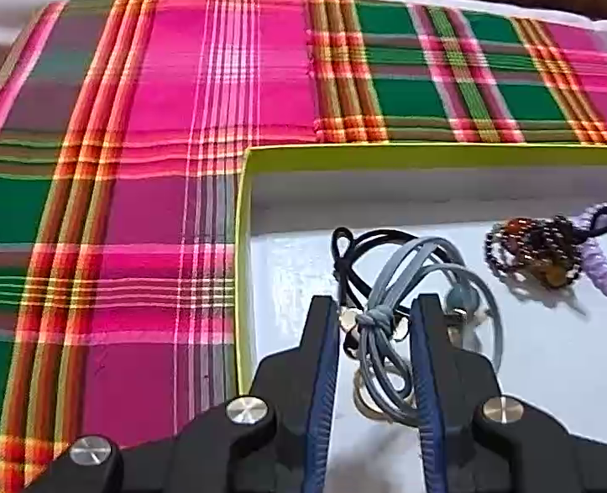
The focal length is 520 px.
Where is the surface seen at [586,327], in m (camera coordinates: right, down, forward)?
(0.114, 0.037, 0.188)

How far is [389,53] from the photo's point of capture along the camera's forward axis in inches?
11.06

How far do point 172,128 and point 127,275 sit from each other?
0.080 m

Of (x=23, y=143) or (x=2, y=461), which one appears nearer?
(x=2, y=461)

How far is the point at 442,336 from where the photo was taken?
101 mm

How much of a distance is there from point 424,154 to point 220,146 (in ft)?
0.303

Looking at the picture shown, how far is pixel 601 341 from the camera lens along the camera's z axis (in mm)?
184

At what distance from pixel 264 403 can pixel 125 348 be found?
10.6 centimetres

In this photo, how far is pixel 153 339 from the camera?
0.177 metres

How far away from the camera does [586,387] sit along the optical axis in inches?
6.82

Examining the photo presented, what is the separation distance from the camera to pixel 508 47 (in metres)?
0.297

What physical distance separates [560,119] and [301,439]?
0.255 meters

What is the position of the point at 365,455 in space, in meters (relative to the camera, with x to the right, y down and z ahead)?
(0.018, 0.069, 0.159)

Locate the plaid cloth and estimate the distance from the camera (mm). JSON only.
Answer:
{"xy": [112, 188], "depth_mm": 212}

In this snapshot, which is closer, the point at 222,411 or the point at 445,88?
the point at 222,411

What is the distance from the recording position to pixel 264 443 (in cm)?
8.0

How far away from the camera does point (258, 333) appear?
182 mm

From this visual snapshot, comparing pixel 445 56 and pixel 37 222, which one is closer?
pixel 37 222
